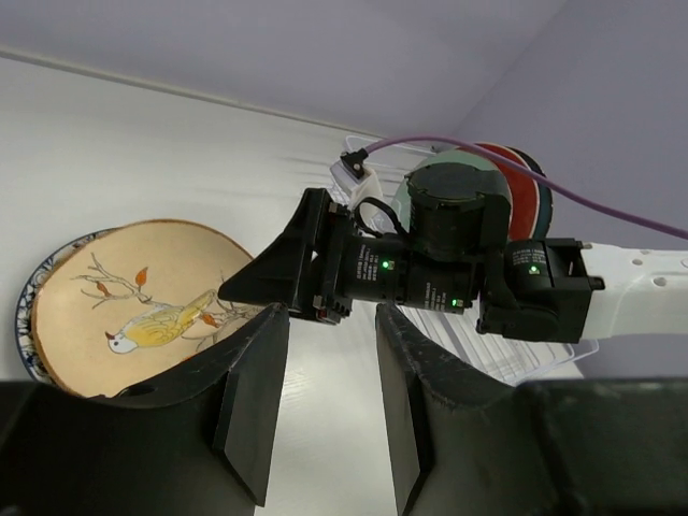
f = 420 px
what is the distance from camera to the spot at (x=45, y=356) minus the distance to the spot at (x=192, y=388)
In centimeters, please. 24.2 centimeters
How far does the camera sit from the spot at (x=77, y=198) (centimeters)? 44.4 centimeters
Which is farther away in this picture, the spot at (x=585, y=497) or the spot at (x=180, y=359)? the spot at (x=180, y=359)
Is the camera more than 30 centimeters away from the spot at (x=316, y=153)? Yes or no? yes
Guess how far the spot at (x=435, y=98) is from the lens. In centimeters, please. 93.8 centimeters
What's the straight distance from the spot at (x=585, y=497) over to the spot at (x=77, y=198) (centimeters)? 52.2 centimeters
